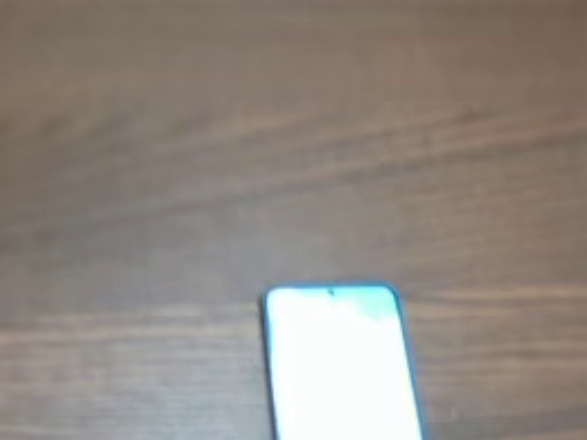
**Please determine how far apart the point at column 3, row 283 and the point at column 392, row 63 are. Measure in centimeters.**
about 28.0 centimeters

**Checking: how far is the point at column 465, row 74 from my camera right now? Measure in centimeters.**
about 49.4 centimeters

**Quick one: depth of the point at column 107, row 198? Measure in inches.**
about 15.4 inches

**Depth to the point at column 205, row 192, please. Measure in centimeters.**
about 40.7 centimeters

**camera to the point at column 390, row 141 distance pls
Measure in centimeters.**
about 45.4 centimeters

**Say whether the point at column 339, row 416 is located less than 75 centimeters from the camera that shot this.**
yes

